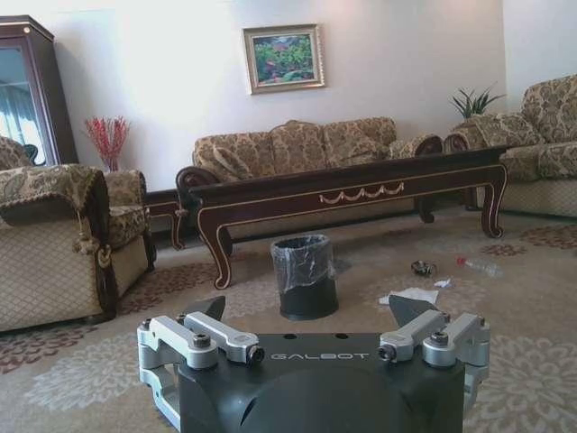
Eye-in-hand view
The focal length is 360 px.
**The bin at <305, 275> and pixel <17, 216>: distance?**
I'd say 105.4 cm.

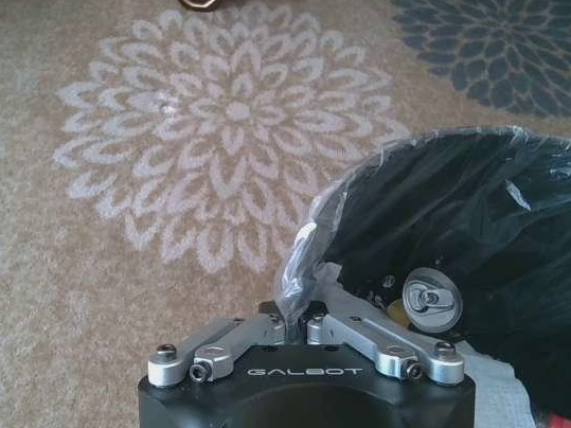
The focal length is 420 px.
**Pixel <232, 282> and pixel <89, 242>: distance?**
I'd say 16.1 cm.

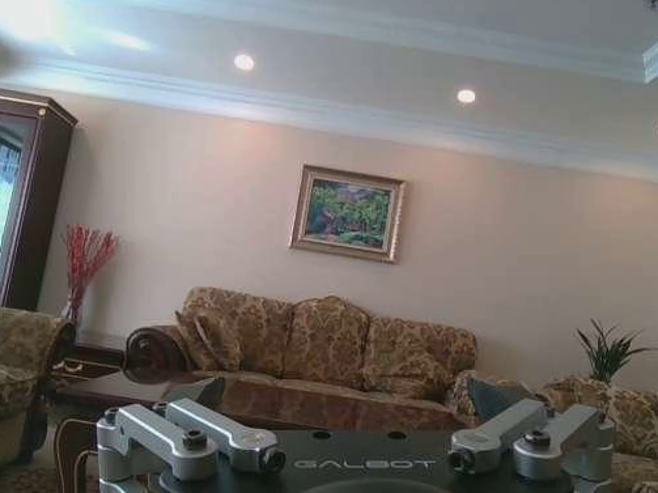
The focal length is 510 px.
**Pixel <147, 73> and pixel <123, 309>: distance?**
I'd say 178.2 cm.

